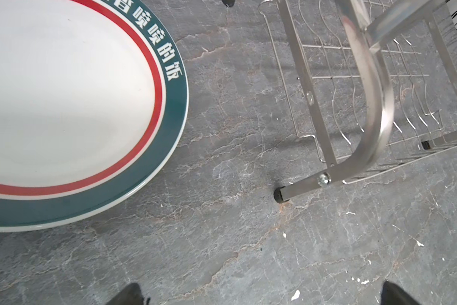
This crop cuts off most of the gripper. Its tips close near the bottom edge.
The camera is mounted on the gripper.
the flat teal-rimmed plate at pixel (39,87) horizontal side vs hand: Left.
end effector to the flat teal-rimmed plate axial: 133 mm.
